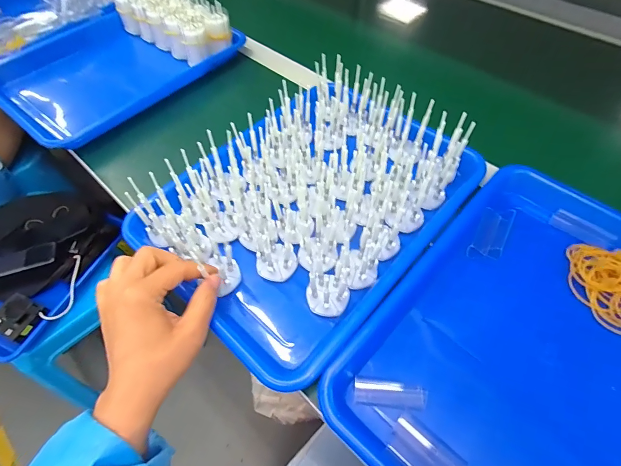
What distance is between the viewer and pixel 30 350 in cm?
65.4

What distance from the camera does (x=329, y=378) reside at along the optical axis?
0.266 metres

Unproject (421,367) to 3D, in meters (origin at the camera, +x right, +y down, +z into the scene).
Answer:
(0.096, 0.117, 0.304)

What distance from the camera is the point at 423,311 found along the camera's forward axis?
320mm

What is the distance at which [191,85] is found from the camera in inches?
20.68

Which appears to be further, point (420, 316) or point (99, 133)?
point (99, 133)

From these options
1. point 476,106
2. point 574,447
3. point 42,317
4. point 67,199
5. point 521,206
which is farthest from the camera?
point 476,106

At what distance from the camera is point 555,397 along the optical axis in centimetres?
29.8

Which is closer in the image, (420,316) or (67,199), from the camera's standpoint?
(420,316)

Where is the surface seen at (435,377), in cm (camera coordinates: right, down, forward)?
(10.8, 12.4, 30.2)

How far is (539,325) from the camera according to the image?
1.074ft

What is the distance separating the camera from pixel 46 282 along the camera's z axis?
2.353ft

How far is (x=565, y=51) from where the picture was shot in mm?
1196

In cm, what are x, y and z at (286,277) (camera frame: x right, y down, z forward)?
(-2.2, 4.3, 33.2)

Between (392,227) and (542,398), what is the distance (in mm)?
193

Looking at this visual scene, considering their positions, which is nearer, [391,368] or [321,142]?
[391,368]

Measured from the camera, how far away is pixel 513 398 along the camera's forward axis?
302mm

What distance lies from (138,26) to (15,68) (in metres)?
0.194

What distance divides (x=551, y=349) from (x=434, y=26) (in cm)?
161.3

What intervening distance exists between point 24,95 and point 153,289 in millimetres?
523

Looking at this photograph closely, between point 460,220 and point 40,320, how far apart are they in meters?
0.747

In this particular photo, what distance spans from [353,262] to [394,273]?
41 millimetres

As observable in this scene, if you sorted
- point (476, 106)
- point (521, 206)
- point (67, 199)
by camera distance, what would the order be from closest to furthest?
point (521, 206), point (67, 199), point (476, 106)
